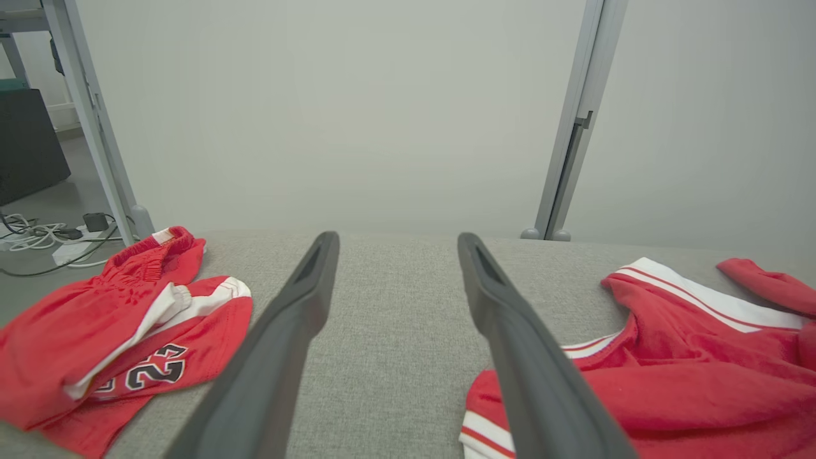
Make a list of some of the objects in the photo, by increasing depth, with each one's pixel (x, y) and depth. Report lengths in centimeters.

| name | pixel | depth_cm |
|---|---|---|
| red jersey | [77, 365] | 16.8 |
| red jersey | [694, 370] | 19.1 |
| white partition panel | [704, 134] | 59.2 |
| white partition panel | [422, 116] | 62.1 |
| white power strip | [69, 250] | 94.9 |
| black power adapter | [96, 221] | 100.2 |

